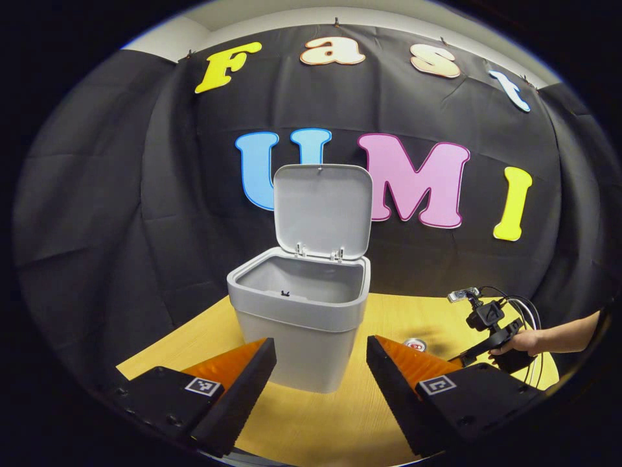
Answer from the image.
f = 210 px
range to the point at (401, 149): 53 centimeters
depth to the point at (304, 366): 28 centimeters
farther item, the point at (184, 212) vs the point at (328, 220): the point at (184, 212)
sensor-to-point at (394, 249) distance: 66 centimeters
